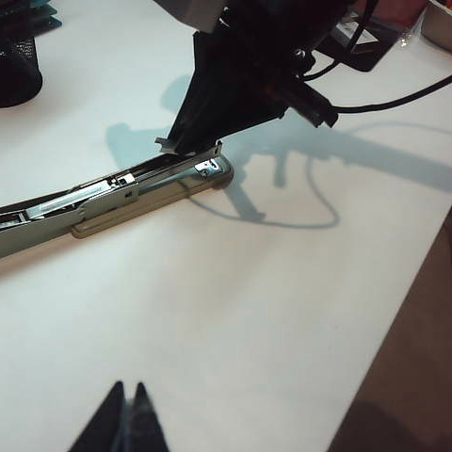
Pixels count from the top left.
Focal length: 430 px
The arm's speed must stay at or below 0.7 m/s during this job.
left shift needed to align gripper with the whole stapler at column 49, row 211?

Yep.

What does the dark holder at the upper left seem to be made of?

It seems to be made of black metal mesh.

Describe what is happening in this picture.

A black mechanical arm or tool is positioned over the end of an opened stapler on a white table, with a few items near the far edges.

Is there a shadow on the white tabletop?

Yes, there is.

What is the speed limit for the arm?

0.7 m/s

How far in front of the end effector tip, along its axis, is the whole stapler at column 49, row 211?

212mm.

